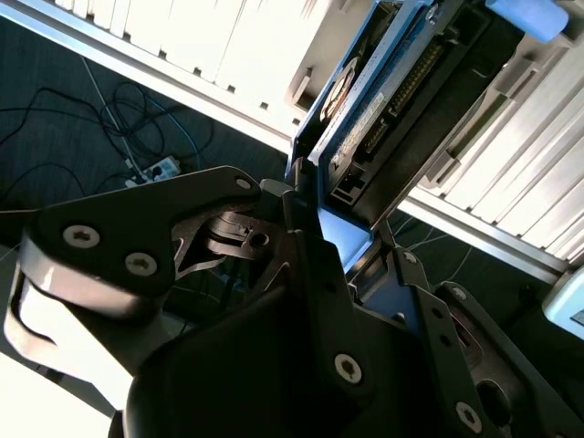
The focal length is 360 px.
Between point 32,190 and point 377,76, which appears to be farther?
point 32,190

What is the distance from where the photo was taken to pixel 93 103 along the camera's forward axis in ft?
4.109

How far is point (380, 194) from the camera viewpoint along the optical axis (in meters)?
0.129

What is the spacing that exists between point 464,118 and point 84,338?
118 mm

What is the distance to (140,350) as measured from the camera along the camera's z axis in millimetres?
66

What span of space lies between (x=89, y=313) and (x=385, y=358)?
0.206 ft

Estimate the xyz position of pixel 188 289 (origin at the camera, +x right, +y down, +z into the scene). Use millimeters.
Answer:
(-461, 327, 1627)

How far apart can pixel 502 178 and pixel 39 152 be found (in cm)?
153.4

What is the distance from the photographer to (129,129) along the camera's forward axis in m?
1.294

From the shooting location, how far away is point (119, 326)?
0.069 metres

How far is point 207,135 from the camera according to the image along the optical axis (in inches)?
50.76

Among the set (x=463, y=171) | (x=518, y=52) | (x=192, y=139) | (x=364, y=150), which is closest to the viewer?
(x=364, y=150)

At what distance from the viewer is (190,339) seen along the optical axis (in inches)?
2.54

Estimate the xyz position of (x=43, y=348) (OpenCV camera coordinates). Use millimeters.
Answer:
(-55, 29, 80)

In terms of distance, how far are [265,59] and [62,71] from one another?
3.799 feet

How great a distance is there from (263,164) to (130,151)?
496 millimetres

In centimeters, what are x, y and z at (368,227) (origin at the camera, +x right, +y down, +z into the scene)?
(2.9, 0.4, 13.3)

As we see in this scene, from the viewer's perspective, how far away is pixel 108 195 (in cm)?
8.2

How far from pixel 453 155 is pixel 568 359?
187.5cm

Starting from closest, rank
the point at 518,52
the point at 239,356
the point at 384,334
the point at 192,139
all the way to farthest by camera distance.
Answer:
the point at 239,356 → the point at 384,334 → the point at 518,52 → the point at 192,139

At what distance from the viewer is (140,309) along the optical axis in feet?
0.223

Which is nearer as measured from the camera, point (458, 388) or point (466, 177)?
point (458, 388)

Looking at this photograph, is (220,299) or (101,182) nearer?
(101,182)
